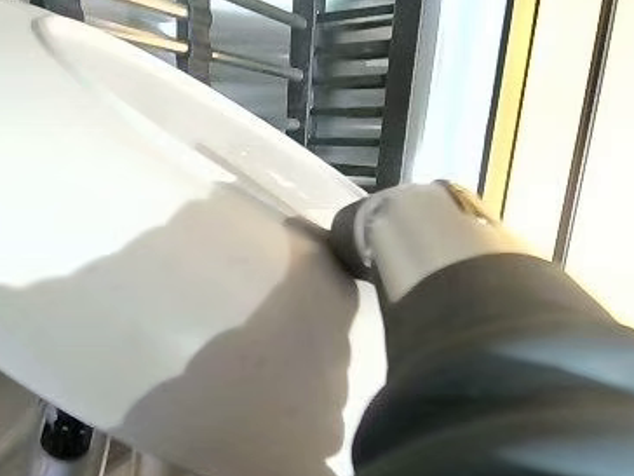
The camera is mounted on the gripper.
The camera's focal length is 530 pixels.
Camera-to-plate located at (x=49, y=238) range in inches? Just the number. 2.9
Is the distance from the camera to the surface at (x=82, y=335) smaller than the distance from the camera to the surface at (x=490, y=81)? Yes or no? yes
In this photo, does the surface at (x=164, y=349) lie less than 6.3 inches from the point the shot was taken from? Yes or no? yes
